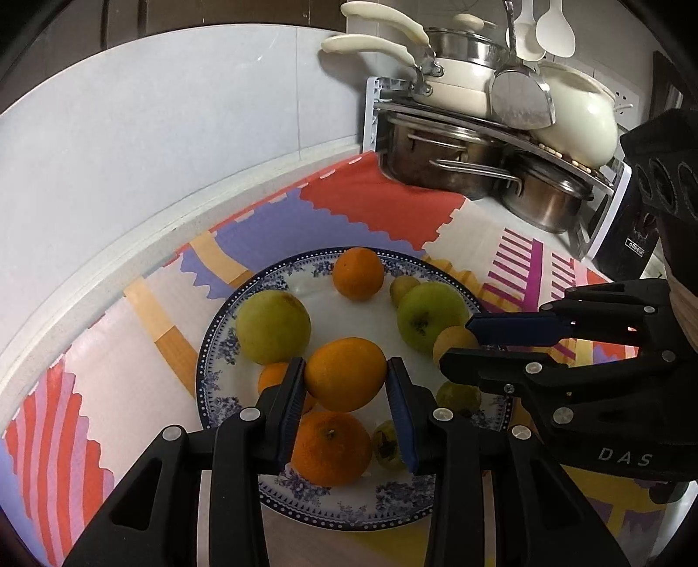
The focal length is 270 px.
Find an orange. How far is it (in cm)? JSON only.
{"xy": [344, 374], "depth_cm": 10.0}
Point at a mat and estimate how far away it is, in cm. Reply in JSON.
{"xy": [384, 201], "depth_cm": 33.9}
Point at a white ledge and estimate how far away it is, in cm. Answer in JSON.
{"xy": [172, 216], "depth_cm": 22.3}
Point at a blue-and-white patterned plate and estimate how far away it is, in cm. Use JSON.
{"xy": [208, 349], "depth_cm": 16.7}
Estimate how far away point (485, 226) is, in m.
0.316
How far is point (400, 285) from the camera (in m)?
0.200
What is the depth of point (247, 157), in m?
0.269
